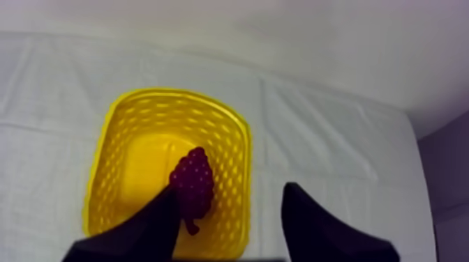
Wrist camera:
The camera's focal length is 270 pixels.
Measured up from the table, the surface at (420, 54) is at 17 cm.
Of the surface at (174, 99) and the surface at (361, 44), the surface at (174, 99) is lower.
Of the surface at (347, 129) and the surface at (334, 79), the surface at (334, 79) is higher.
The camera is 38 cm above the table.
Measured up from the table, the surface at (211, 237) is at 3 cm.
